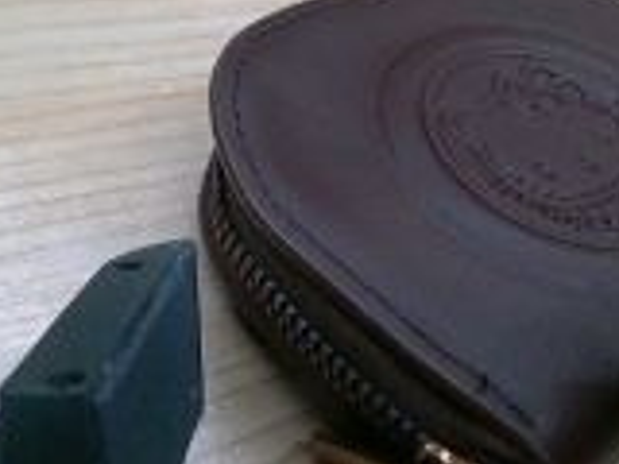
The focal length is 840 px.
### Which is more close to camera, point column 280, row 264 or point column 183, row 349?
Point column 183, row 349.

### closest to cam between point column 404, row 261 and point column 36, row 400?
Point column 36, row 400.

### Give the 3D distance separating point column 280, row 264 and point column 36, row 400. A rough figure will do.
5 cm.

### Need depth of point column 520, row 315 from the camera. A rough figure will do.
11 cm.

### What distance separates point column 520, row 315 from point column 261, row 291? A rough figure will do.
4 cm.

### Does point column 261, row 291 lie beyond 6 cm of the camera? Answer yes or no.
Yes.

